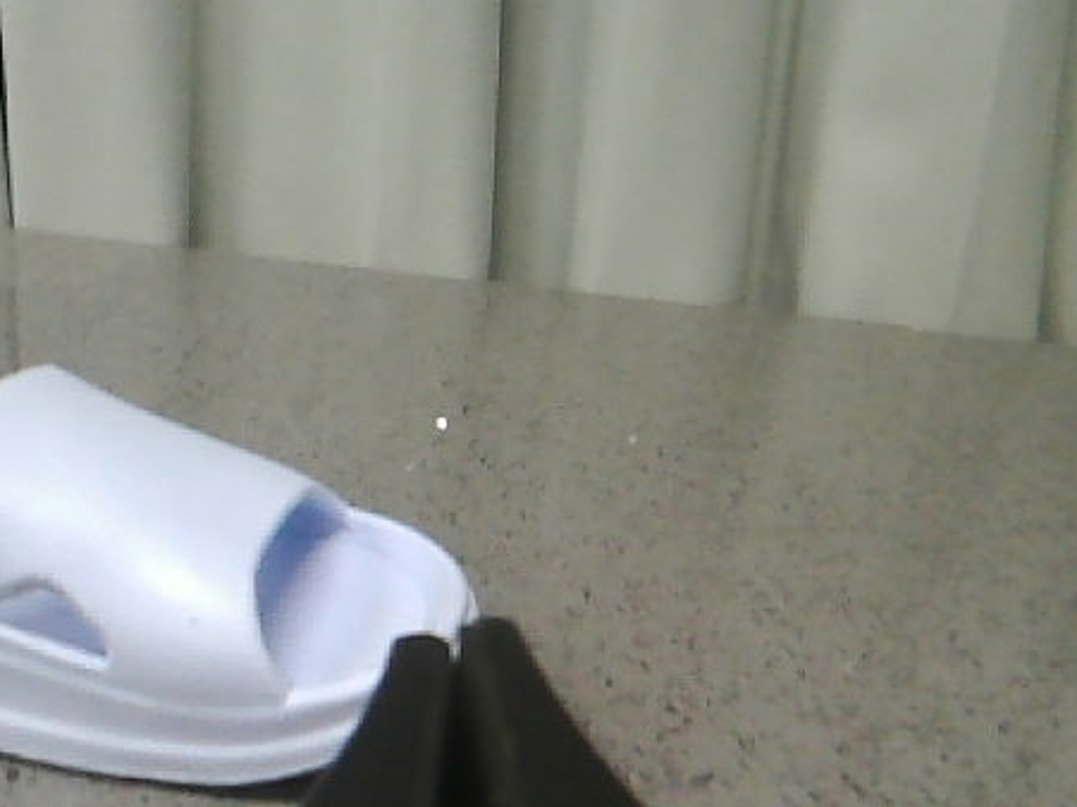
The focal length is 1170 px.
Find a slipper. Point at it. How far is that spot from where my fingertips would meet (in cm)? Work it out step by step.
Where the fingertips would meet: pixel (465, 713), depth ≈ 11.7 cm
Slipper: pixel (70, 581), depth ≈ 24.6 cm
Ahead = object depth − fingertip depth = 24.6 − 11.7 = 12.9 cm
Right of the fingertips ≈ -8.2 cm
Down from the fingertips ≈ 0.7 cm
Distance = √(ahead² + right² + down²) = √(12.9² + (-8.2)² + 0.7²) = 15.3 cm
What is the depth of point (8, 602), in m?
0.258
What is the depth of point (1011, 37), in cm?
55.9
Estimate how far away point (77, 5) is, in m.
0.592
